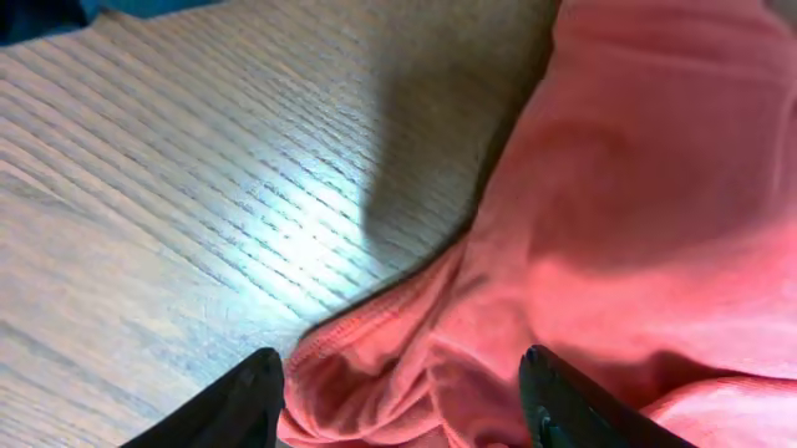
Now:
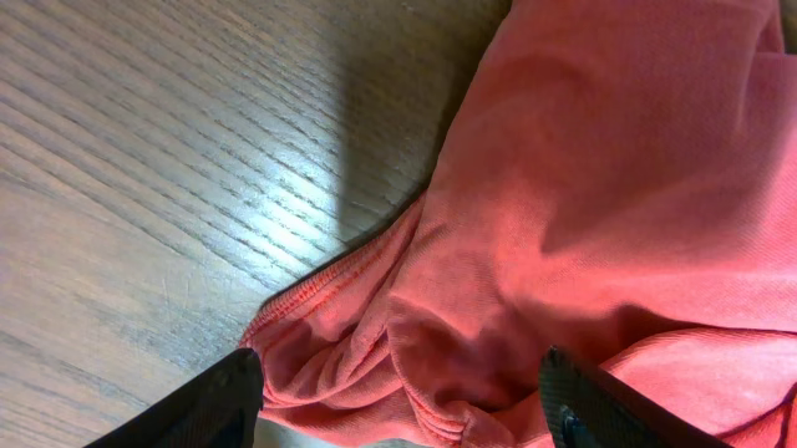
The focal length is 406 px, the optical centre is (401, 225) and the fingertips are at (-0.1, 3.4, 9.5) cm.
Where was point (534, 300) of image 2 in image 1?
[571, 344]
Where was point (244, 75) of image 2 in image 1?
[289, 119]
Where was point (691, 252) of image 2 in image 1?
[730, 303]
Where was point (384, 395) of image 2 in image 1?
[421, 432]
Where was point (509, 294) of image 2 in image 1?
[546, 338]
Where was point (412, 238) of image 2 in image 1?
[452, 283]
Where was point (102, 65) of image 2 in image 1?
[163, 110]
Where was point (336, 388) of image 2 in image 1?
[376, 425]
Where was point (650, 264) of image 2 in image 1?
[688, 313]
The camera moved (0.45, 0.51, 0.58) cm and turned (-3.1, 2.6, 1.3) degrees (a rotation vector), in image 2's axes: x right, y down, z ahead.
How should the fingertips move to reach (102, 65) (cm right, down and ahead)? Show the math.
Same point in image 1: (163, 110)
Lens distortion: small
Without the rotation = (163, 110) rotated by (3.1, -2.6, -1.3) degrees = (130, 88)
Shift in x = 130 - 102 = 28 px
Pixels from centre = 130 - 401 = -271 px
Depth = (focal length * move right - pixels from centre * move ahead) / shift = (406 * 0.45 - (-271) * 0.58) / 28 = (182.7 - (-157.18)) / 28 = 339.88 / 28 = 12.1 cm
Right of the camera: about -9.0 cm
Down from the camera: about -4.9 cm
From the fingertips = (right, down, depth) - fingertips = (-9.0, -4.9, 12.1) - (-0.1, 3.4, 9.5) = (-8.9, -8.3, 2.6) cm
Would the fingertips close on that exact spot? no
